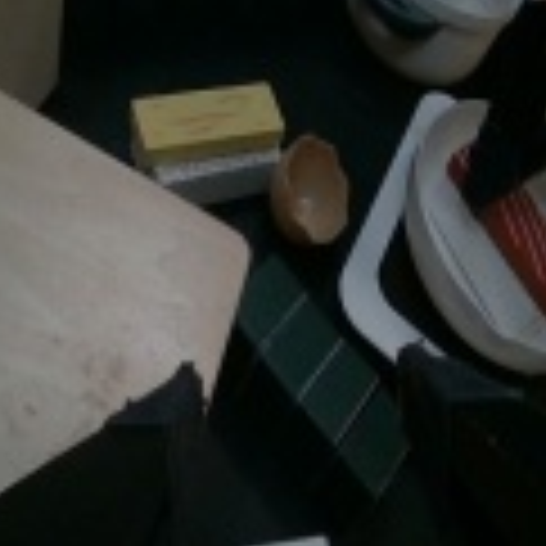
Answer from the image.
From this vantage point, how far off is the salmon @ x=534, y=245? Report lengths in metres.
approx. 0.344 metres
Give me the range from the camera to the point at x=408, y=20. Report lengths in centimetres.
approx. 42.4 centimetres
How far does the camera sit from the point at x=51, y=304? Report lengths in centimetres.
approx. 19.3 centimetres
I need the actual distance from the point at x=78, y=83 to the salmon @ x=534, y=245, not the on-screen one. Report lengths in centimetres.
approx. 23.8 centimetres
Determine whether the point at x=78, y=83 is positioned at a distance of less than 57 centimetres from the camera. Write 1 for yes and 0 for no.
1
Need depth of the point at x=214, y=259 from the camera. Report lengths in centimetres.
approx. 21.5 centimetres
